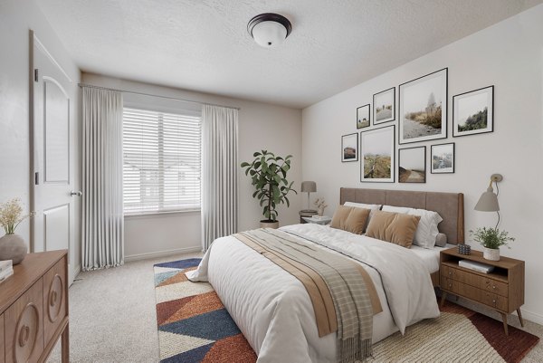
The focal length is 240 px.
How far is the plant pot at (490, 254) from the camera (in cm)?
208.6
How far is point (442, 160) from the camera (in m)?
2.744
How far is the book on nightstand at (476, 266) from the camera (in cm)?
215.0
